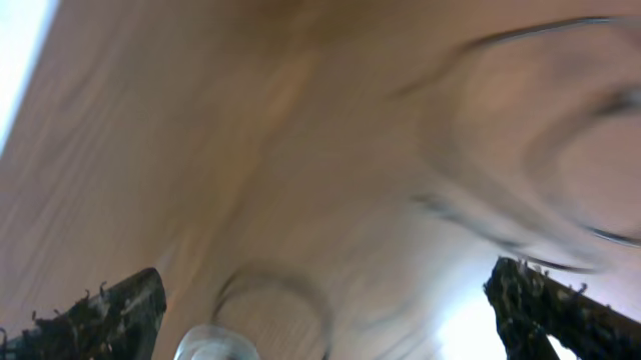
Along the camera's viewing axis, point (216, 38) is 14.2 inches out.
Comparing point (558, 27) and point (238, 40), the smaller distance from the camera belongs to point (558, 27).
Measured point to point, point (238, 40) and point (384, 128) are 7.3 inches apart.
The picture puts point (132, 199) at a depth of 16.2 inches.
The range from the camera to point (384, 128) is 12.7 inches.
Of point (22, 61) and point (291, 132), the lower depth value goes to point (291, 132).
